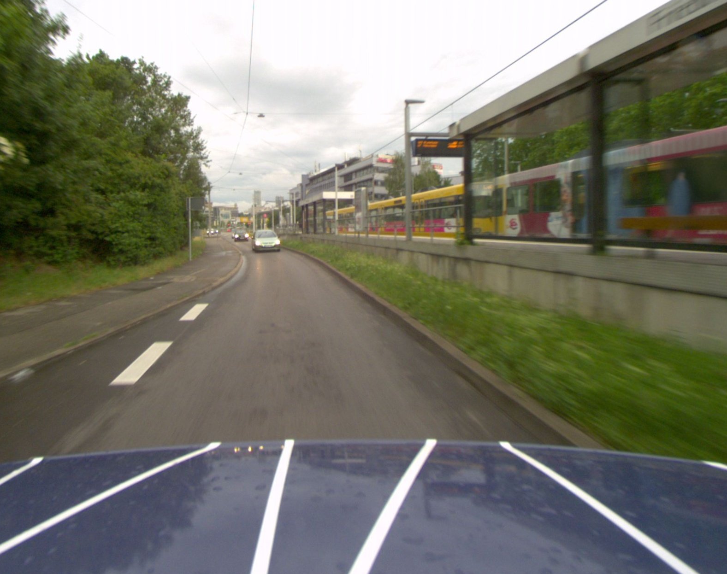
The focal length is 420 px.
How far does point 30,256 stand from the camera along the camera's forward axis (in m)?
8.91

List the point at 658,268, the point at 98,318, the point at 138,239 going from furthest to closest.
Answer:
the point at 138,239 → the point at 98,318 → the point at 658,268

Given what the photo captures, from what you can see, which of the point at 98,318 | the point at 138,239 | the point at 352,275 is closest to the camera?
the point at 98,318

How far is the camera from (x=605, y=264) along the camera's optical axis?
5.81m

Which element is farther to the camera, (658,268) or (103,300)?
(103,300)

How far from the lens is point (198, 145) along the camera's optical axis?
1023 inches

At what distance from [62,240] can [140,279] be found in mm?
2490

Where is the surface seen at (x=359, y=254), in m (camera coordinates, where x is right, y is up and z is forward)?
(-0.29, 1.24, 15.79)

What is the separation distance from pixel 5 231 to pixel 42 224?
80 cm

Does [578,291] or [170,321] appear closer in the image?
[578,291]

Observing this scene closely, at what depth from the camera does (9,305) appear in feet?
23.6

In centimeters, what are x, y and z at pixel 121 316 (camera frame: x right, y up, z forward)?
(-457, -58, 735)

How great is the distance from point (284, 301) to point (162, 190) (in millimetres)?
7775

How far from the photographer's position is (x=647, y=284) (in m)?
5.24

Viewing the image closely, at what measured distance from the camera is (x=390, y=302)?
8.25 meters

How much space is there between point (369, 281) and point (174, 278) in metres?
6.58

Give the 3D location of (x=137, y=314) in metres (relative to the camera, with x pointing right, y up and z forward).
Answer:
(-4.32, -0.56, 7.47)

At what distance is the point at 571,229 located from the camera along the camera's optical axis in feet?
48.7

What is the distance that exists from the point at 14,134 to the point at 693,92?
3809 cm

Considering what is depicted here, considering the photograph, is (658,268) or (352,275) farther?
(352,275)

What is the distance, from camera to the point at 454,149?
1270 centimetres

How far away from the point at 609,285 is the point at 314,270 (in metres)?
11.1

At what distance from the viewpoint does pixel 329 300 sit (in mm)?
9584
